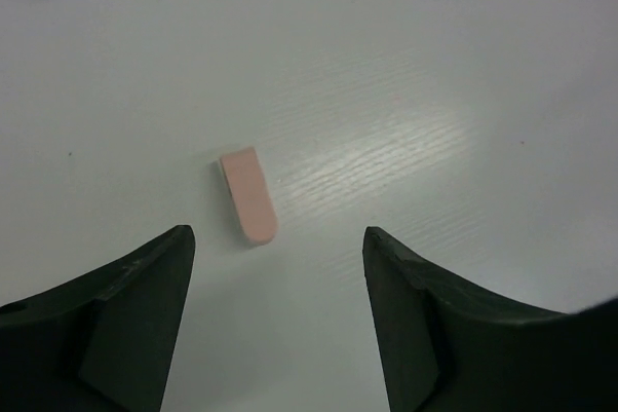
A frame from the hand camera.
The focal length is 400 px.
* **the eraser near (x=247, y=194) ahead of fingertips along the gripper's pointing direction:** 73 mm
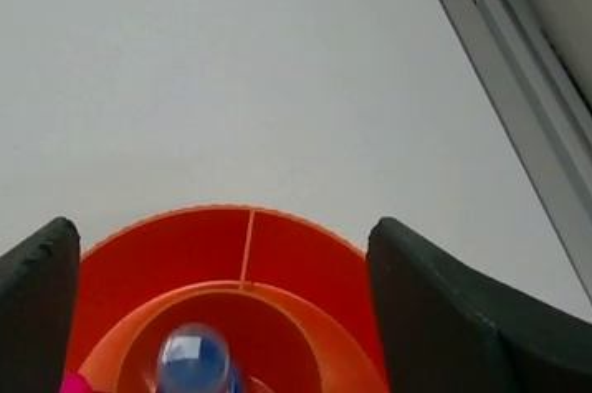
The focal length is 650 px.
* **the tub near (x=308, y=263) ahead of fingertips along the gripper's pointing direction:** 54 mm
